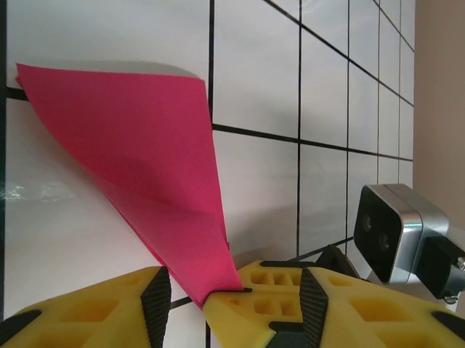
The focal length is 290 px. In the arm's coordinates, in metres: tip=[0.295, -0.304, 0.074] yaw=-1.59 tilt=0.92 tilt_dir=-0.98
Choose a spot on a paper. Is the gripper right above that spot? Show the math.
Paper: at (136, 130)
Going straight down, the gripper lands at: (134, 247)
Offset right in the image ≈ -0.001 m
Offset up in the image ≈ 0.057 m
Image right, in the arm's axes = (cos(yaw), sin(yaw)) = (cos(-1.59), sin(-1.59)) = (-0.019, -1.000)
Image up, in the arm's axes = (-sin(yaw), cos(yaw)) = (1.000, -0.019)
Move = offset right × image right + offset up × image up = -0.001 × (-0.019, -1.000) + 0.057 × (1.000, -0.019) = (0.057, 0.000) m
New position = tip + move = (0.295, -0.304) + (0.057, 0.000) = (0.352, -0.304) m
Length of the move = √(0.057² + 0.000²) = 0.057 m
Lined up (within 0.02 m)? 0.057 ≥ 0.02, so no
